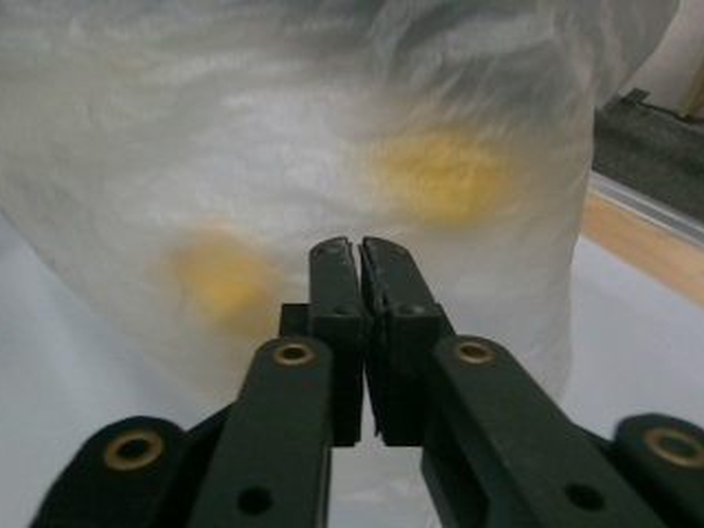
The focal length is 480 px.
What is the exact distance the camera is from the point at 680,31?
1.655 m

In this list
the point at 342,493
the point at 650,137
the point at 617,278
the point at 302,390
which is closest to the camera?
the point at 302,390

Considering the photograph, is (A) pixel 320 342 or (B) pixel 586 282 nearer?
(A) pixel 320 342

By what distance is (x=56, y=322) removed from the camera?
1.254ft

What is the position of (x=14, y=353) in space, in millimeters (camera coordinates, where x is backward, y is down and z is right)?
(-369, 72, -272)

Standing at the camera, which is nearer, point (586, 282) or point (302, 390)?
point (302, 390)

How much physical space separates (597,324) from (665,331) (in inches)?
1.56

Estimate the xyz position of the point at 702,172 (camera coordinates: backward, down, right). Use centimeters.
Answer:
(-127.8, -23.6, 90.6)

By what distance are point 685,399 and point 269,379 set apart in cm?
30.9

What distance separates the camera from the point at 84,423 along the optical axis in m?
0.324

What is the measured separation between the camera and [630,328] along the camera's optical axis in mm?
318

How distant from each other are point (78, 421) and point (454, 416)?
13.60 inches

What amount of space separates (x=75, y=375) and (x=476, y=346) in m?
0.363

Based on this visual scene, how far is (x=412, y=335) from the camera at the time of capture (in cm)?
7.9

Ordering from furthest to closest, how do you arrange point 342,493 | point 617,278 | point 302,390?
point 617,278 > point 342,493 > point 302,390

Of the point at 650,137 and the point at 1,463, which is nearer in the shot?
the point at 1,463

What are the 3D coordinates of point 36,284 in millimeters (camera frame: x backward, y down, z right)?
(-412, 19, -283)

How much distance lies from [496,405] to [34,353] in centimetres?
41.2

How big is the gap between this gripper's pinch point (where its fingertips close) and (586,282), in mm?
280

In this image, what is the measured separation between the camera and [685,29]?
1.649 metres

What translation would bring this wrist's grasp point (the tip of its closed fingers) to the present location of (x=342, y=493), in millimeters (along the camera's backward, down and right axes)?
(-162, 126, -9)

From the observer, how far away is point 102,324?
1.230 feet

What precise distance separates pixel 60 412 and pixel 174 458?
1.141 ft

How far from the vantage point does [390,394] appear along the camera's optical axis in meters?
0.081

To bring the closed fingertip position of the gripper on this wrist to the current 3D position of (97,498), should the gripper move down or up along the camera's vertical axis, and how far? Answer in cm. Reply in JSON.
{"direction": "down", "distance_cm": 1.8}

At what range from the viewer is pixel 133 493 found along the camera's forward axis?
48mm

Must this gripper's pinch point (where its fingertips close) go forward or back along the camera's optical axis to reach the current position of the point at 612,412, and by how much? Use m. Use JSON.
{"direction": "forward", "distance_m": 0.175}
